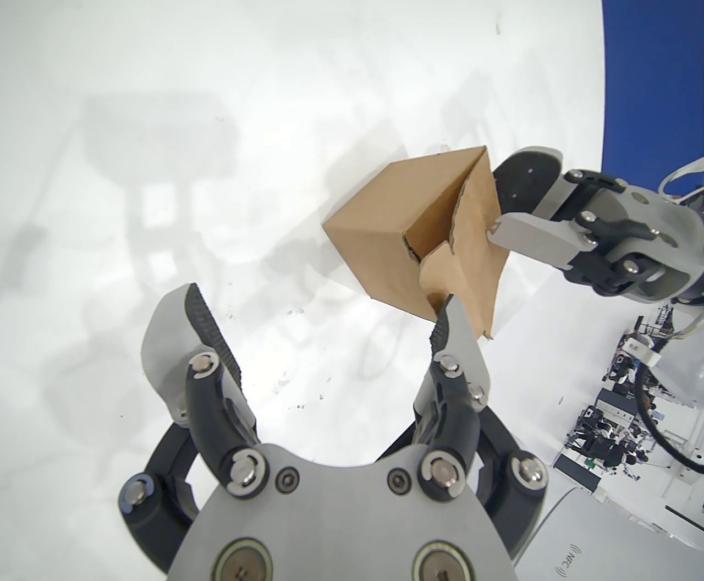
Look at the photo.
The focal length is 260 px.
Operator: Between the point at [160, 513] and the carton seen at [379, 253], which is nearer the lens?
[a] the carton seen at [379, 253] [b] the point at [160, 513]
Robot: b
Operator: depth of the point at [126, 558]
[a] 11.8 centimeters [b] 18.5 centimeters
Robot: b
Operator: Of the point at [155, 109] and the point at [233, 137], which lies nearer to the camera?
[a] the point at [233, 137] [b] the point at [155, 109]
Robot: b
